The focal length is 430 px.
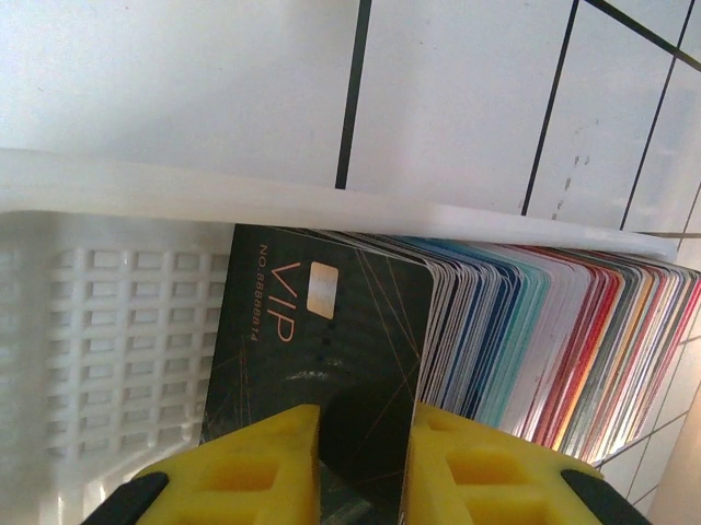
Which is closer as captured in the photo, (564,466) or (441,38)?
(564,466)

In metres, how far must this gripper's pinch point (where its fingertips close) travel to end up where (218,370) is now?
0.050

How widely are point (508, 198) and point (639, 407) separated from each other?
0.330 ft

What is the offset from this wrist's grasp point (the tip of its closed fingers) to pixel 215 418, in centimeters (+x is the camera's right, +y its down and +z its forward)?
(-4.1, 1.0, 3.2)

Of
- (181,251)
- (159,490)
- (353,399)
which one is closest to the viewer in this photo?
(159,490)

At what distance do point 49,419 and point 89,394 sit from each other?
1.0 centimetres

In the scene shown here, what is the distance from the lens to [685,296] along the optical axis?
0.165m

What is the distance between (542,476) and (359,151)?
0.335ft

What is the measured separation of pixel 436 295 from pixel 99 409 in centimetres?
9.5

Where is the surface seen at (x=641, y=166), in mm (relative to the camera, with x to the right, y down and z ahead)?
(165, -57, 243)

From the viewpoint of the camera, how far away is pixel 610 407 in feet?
0.508

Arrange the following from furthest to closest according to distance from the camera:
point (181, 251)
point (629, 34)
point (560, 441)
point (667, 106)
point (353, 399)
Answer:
point (667, 106) → point (629, 34) → point (560, 441) → point (181, 251) → point (353, 399)

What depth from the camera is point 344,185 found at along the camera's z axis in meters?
0.136

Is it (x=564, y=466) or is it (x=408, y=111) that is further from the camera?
(x=408, y=111)

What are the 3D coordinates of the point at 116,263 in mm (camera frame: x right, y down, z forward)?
(-57, -1, 105)

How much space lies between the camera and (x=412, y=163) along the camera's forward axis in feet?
0.487

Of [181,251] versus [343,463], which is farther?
[181,251]

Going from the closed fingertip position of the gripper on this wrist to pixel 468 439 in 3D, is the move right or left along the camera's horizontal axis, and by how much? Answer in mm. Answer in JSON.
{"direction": "right", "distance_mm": 18}

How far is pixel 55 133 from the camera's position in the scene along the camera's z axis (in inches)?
3.57

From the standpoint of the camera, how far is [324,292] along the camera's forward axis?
9.1 centimetres

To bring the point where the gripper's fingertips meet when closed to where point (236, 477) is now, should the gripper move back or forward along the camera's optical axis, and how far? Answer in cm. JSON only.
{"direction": "back", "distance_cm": 2.1}

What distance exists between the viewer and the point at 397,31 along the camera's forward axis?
0.425ft

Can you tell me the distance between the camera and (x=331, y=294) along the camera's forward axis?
89 mm

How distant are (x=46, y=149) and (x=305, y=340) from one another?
6.8 cm

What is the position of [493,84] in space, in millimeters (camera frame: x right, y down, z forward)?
(53, -67, 159)

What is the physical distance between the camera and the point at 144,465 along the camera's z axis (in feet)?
0.411

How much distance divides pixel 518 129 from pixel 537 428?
4.51 inches
